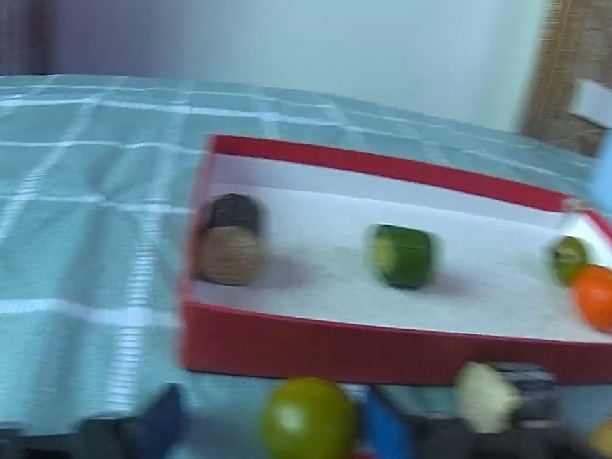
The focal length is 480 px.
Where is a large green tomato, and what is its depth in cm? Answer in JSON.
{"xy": [308, 436], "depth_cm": 13.9}
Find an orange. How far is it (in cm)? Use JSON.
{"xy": [602, 296], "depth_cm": 24.3}
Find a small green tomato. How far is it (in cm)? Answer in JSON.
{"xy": [565, 256], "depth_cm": 27.8}
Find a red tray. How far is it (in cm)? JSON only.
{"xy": [430, 348], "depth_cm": 17.7}
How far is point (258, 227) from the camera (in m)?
0.22
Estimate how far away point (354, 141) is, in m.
0.45
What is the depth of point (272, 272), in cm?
24.6
